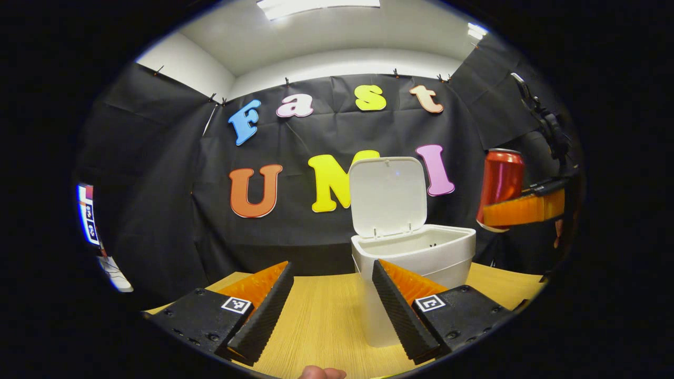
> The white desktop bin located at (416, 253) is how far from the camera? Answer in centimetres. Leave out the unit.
17
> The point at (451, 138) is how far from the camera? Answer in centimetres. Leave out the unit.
73
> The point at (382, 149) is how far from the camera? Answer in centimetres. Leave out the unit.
77
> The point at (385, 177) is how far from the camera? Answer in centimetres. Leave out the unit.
36
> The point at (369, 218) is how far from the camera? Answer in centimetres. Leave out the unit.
36
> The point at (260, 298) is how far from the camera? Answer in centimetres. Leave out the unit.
8
